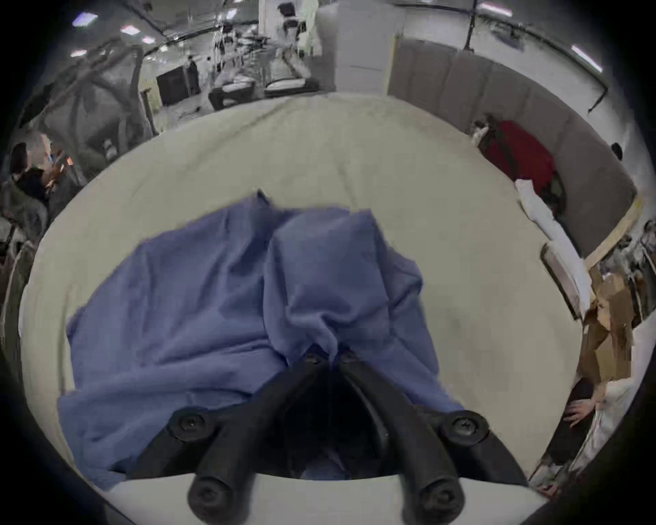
the spot at 165,337 vs the spot at 339,112, which is further away -> The spot at 339,112.
Which of the spot at 394,175 and the blue short-sleeved shirt at pixel 220,306 is at the front, depth-wise? -> The blue short-sleeved shirt at pixel 220,306.
what is distance of the spot at 424,339 to the camera
(Unit: cm) -> Approximately 12.9 cm.
Let me know how far beyond the spot at 474,401 the spot at 417,170 sits along the viewing direction. (Unit: cm) -> Approximately 17.2 cm.
Camera distance of the spot at 386,102 in cm? -> Approximately 57.0 cm.
Kindly provide the distance between the spot at 394,175 and the blue short-sleeved shirt at pixel 220,306. (Unit: cm) -> Approximately 27.8 cm.
